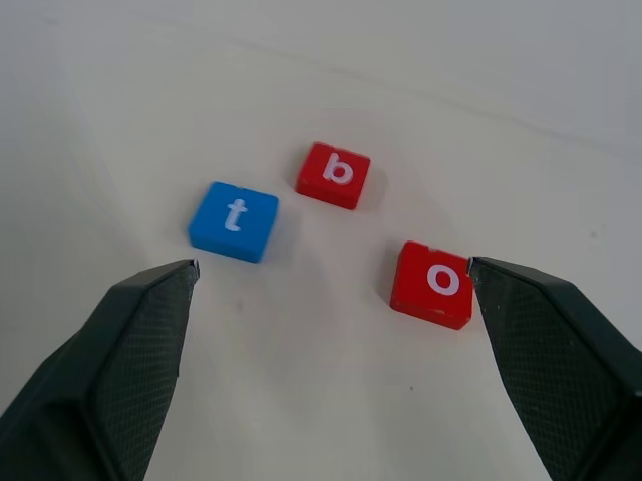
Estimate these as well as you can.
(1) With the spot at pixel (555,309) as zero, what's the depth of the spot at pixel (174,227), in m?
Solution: 0.104 m
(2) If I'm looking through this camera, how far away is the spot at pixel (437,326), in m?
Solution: 0.165 m
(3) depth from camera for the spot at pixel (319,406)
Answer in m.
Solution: 0.142 m
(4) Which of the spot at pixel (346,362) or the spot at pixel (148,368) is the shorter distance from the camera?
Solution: The spot at pixel (148,368)
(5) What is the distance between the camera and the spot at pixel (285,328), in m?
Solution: 0.158 m
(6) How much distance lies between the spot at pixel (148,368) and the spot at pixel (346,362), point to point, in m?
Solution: 0.094 m
